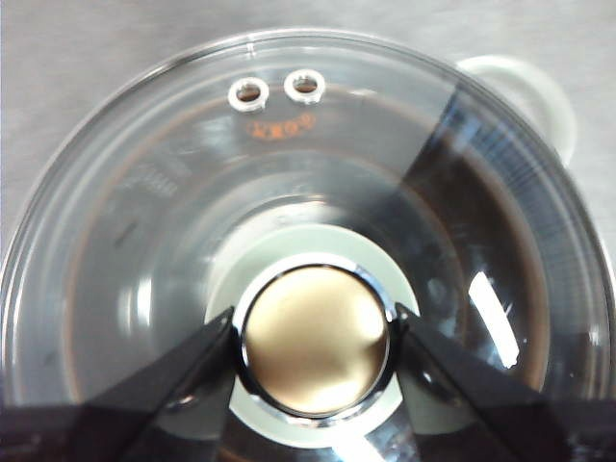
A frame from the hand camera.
**Question:** Guess how far the knob at x=315, y=351 is from the lens.
**Answer:** 113 millimeters

**Question:** Answer this for the image: the spot at x=181, y=410 closer to the camera than the lid at x=174, y=192? Yes or no?
**Answer:** yes

**Question:** So how far is the lid at x=174, y=192 from the knob at x=315, y=351?
**Answer:** 96 millimeters

**Question:** Which is nearer to us in this shot, the spot at x=513, y=442 or the spot at x=155, y=163?
**Answer:** the spot at x=513, y=442

